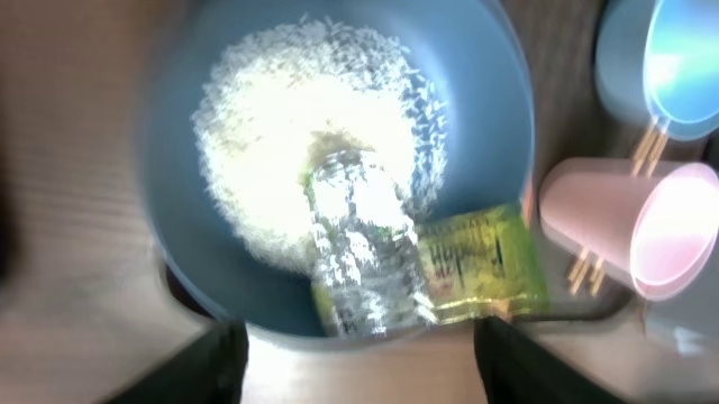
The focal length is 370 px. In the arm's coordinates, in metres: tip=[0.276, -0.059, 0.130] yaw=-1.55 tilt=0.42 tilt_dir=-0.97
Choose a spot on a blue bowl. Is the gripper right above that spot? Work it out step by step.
Blue bowl: at (455, 31)
Spot straight below the gripper: (282, 209)
Gap right in the picture ≈ 0.101 m
Gap up in the picture ≈ 0.104 m
Picture right, in the arm's axes = (cos(yaw), sin(yaw)) = (cos(-1.55), sin(-1.55)) = (0.021, -1.000)
Picture up, in the arm's axes = (-sin(yaw), cos(yaw)) = (1.000, 0.021)
Move = gap right × picture right + gap up × picture up = 0.101 × (0.021, -1.000) + 0.104 × (1.000, 0.021) = (0.106, -0.099) m
Goal = tip + move = (0.276, -0.059) + (0.106, -0.099) = (0.382, -0.158) m
Distance to move = √(0.106² + (-0.099)²) = 0.145 m
Lined up (within 0.02 m)? 0.145 ≥ 0.02, so no
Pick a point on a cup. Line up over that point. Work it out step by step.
Cup: at (640, 219)
Spot straight below the gripper: (282, 209)
Gap right in the picture ≈ 0.188 m
Gap up in the picture ≈ -0.001 m
Picture right, in the arm's axes = (cos(yaw), sin(yaw)) = (cos(-1.55), sin(-1.55)) = (0.021, -1.000)
Picture up, in the arm's axes = (-sin(yaw), cos(yaw)) = (1.000, 0.021)
Move = gap right × picture right + gap up × picture up = 0.188 × (0.021, -1.000) + (-0.001) × (1.000, 0.021) = (0.003, -0.188) m
Goal = tip + move = (0.276, -0.059) + (0.003, -0.188) = (0.279, -0.247) m
Distance to move = √(0.003² + (-0.188)²) = 0.188 m
Already lined up (within 0.02 m)? 0.188 ≥ 0.02, so no
